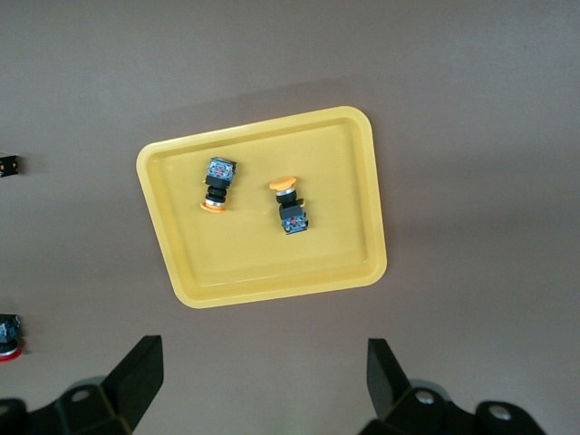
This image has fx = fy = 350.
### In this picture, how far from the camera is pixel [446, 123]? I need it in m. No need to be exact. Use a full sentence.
The camera sees pixel [446, 123] at a depth of 0.48 m.

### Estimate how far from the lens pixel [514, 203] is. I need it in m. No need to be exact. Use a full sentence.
The range from the camera to pixel [514, 203] is 0.51 m.

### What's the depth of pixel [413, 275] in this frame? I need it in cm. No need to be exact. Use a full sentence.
The z-distance from the camera to pixel [413, 275] is 55 cm.

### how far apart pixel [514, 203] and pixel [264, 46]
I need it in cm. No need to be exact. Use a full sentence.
The actual distance between pixel [514, 203] and pixel [264, 46] is close to 42 cm.

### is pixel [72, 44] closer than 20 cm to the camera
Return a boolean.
false

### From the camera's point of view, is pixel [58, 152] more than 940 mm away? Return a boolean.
false

